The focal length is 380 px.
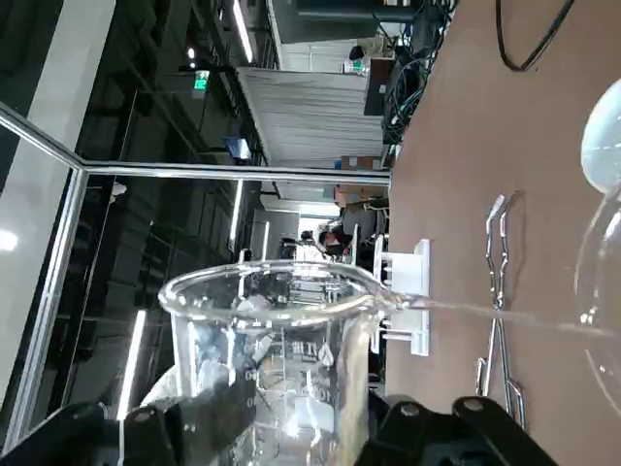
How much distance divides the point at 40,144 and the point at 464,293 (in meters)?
1.278

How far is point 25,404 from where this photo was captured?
46.53 inches

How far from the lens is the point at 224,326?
0.098 m

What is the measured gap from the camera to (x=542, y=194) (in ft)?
1.079

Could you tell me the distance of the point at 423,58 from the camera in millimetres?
839

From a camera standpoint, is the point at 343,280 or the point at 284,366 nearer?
the point at 284,366

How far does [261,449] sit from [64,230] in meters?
1.486

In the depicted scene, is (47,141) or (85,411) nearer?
(85,411)

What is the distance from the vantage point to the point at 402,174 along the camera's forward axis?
106.3 centimetres

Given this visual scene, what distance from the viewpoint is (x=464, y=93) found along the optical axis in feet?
1.856

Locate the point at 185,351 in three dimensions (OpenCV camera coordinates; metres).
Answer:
(-0.035, 0.033, 0.105)

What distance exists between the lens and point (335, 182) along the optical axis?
4.278ft

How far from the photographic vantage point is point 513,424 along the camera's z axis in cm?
8.9

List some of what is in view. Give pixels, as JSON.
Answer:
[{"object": "small glass beaker", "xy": [273, 360]}]

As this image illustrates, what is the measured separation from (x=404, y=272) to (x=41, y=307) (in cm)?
120.6

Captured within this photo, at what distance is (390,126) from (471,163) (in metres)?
0.616

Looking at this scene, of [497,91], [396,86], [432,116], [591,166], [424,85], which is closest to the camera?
[591,166]

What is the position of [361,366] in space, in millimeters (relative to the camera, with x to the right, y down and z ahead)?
(14, 38, 108)
